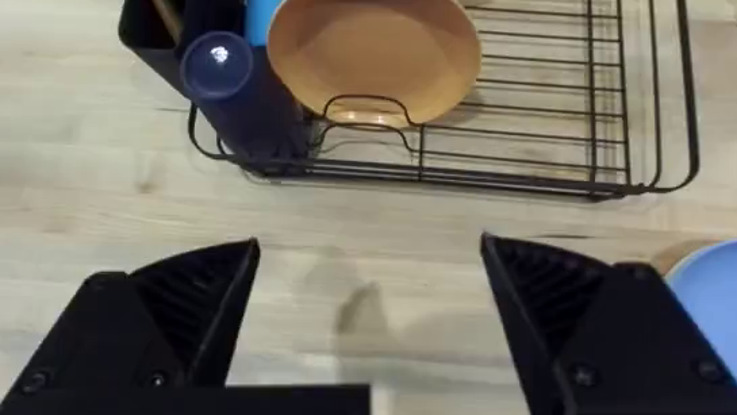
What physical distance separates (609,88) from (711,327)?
0.237 meters

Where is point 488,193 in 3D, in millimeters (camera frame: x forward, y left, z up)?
(472, -114, 13)

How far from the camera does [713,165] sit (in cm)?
47.2

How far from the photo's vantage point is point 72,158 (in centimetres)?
49.2

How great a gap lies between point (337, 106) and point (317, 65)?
1.77 inches

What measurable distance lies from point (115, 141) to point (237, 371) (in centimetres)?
26.0

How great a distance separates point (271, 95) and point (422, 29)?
0.133 m

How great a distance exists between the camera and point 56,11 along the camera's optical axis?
0.535 m

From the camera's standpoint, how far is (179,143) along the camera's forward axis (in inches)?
19.40

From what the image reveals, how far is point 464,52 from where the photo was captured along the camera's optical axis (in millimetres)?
401

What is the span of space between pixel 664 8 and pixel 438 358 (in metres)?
0.428

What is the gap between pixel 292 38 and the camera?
41.1 cm

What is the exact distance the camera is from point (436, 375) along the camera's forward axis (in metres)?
0.433

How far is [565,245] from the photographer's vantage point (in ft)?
1.498

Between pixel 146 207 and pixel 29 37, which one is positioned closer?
pixel 146 207

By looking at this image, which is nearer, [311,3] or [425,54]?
[311,3]

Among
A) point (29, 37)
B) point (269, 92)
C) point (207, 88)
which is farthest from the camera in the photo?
point (29, 37)

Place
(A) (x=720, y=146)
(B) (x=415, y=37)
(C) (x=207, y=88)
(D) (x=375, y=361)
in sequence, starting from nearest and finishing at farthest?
(C) (x=207, y=88) → (B) (x=415, y=37) → (D) (x=375, y=361) → (A) (x=720, y=146)

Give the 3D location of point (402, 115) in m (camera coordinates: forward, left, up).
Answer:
(0.470, -0.032, 0.088)

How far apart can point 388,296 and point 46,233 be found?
33.5 centimetres

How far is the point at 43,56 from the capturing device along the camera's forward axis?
20.54 inches

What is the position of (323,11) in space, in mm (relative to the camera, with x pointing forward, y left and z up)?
(389, 35, 156)

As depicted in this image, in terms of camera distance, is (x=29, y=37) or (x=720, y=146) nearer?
(x=720, y=146)
